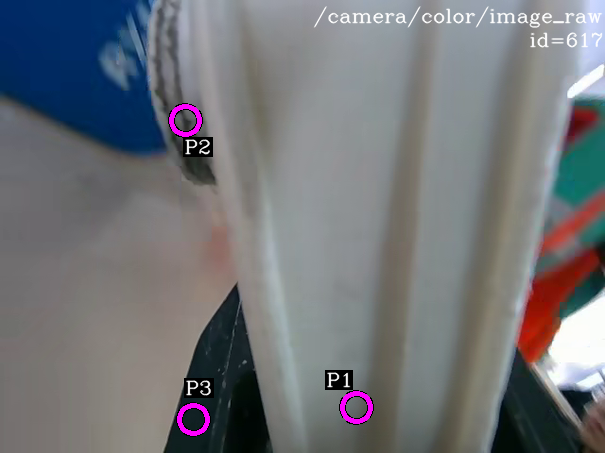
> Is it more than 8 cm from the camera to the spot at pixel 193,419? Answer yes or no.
no
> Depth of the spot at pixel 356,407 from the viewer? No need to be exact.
6 cm
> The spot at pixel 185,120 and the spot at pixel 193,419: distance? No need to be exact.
5 cm
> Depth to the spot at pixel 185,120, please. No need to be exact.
6 cm
